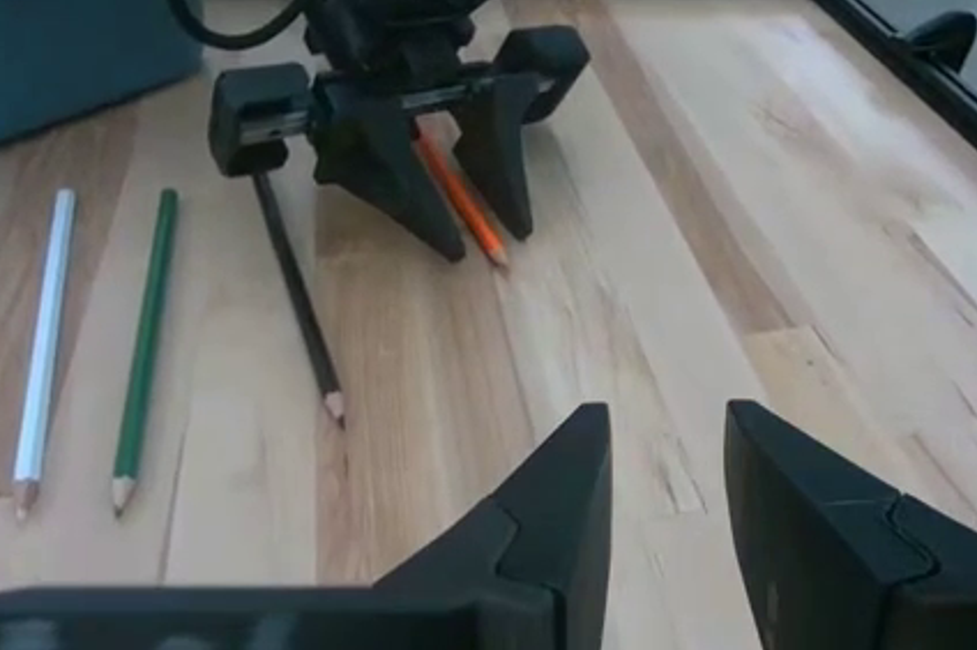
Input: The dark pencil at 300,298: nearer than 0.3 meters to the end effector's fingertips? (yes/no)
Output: yes
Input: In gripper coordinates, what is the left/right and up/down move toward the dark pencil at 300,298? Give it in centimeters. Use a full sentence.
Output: The alignment correction needed for the dark pencil at 300,298 in the gripper's frame is 13.6 centimeters left and 5.4 centimeters down.
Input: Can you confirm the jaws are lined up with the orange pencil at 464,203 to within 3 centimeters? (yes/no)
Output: no
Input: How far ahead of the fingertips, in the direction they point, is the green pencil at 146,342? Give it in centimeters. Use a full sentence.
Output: In the pointing direction, the distance still to close between the jaws and the green pencil at 146,342 is 16.6 centimeters.
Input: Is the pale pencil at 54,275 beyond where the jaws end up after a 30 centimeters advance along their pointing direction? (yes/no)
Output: no
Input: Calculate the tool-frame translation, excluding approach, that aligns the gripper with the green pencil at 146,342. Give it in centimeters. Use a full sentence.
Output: The sideways and vertical offset from the gripper's axis to the green pencil at 146,342 is 18.5 centimeters left and 6.0 centimeters down.
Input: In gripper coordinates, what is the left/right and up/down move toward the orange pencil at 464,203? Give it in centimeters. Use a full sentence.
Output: Aligning the claw with the orange pencil at 464,203 in the tool frame takes 7.7 centimeters left and 3.1 centimeters down.
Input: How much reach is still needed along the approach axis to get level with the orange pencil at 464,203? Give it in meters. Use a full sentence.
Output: The axial distance from the jaws to the orange pencil at 464,203 is 0.268 meters.
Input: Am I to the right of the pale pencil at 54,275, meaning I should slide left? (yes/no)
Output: yes
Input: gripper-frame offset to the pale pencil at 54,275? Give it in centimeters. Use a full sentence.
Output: The fingertips will meet the pale pencil at 54,275 after a gripper-frame move of 23.6 centimeters left, 4.3 centimeters down and 19.4 centimeters forward.
